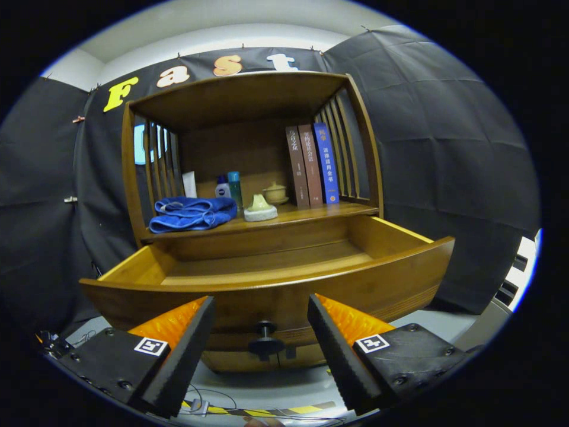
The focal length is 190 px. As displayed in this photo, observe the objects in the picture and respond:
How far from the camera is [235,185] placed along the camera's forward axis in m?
0.610

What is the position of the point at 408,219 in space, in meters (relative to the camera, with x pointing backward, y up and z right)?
(-0.833, -0.024, 0.630)

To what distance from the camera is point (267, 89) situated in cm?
40.0

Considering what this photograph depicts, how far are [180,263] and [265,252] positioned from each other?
234 mm

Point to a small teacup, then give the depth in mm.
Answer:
(275, 193), 605 mm

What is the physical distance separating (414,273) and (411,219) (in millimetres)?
811

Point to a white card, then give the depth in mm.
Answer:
(189, 184), 593 mm

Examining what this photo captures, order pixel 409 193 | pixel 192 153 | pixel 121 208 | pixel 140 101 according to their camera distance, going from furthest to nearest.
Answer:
pixel 121 208 > pixel 409 193 > pixel 192 153 > pixel 140 101

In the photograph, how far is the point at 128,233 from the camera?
3.071ft

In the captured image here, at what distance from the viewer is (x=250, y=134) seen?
2.180ft

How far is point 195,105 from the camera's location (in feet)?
1.363

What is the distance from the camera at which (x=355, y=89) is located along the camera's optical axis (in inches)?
13.78

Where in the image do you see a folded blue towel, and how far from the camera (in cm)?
(192,213), 39.2 cm

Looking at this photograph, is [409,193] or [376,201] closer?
[376,201]

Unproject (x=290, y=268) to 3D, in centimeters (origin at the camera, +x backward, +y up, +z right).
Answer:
(-39.8, -13.5, 1.5)

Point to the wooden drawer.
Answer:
[287,290]

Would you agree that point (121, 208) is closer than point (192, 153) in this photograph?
No

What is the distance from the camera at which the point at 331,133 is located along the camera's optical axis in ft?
1.771

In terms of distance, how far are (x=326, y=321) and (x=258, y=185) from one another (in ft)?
2.106

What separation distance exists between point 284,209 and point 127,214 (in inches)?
40.74

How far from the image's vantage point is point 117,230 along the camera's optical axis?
906 millimetres
